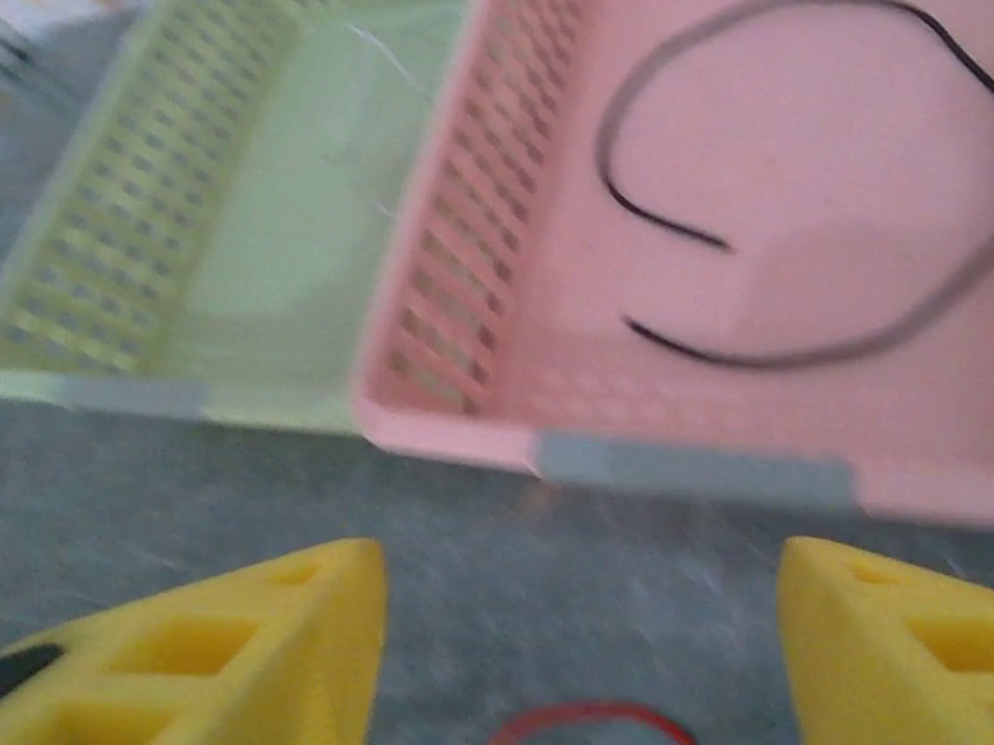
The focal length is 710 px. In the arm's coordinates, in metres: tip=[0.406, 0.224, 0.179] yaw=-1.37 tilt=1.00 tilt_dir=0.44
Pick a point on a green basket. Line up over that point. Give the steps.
Green basket: at (186, 276)
Where the gripper would land: (760, 643)
Gap right in the picture ~ -0.283 m
Gap up in the picture ~ 0.187 m
Picture right, in the arm's axes = (cos(yaw), sin(yaw)) = (cos(-1.37), sin(-1.37)) = (0.199, -0.980)
Picture up, in the arm's axes = (-sin(yaw), cos(yaw)) = (0.980, 0.199)
Move = gap right * picture right + gap up * picture up = -0.283 * (0.199, -0.980) + 0.187 * (0.980, 0.199) = (0.127, 0.315) m
Goal = tip + move = (0.406, 0.224) + (0.127, 0.315) = (0.533, 0.539) m
Distance to move = sqrt(0.127**2 + 0.315**2) = 0.340 m
Lined up before moving (within 0.02 m)? 0.340 >= 0.02, so no
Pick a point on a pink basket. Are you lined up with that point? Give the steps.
Pink basket: at (819, 136)
Where the gripper would land: (760, 643)
Gap right in the picture ~ 0.050 m
Gap up in the picture ~ 0.191 m
Picture right, in the arm's axes = (cos(yaw), sin(yaw)) = (cos(-1.37), sin(-1.37)) = (0.199, -0.980)
Picture up, in the arm's axes = (-sin(yaw), cos(yaw)) = (0.980, 0.199)
Move = gap right * picture right + gap up * picture up = 0.050 * (0.199, -0.980) + 0.191 * (0.980, 0.199) = (0.197, -0.011) m
Goal = tip + move = (0.406, 0.224) + (0.197, -0.011) = (0.603, 0.213) m
Distance to move = sqrt(0.197**2 + (-0.011)**2) = 0.197 m
Lined up (within 0.02 m)? 0.197 >= 0.02, so no
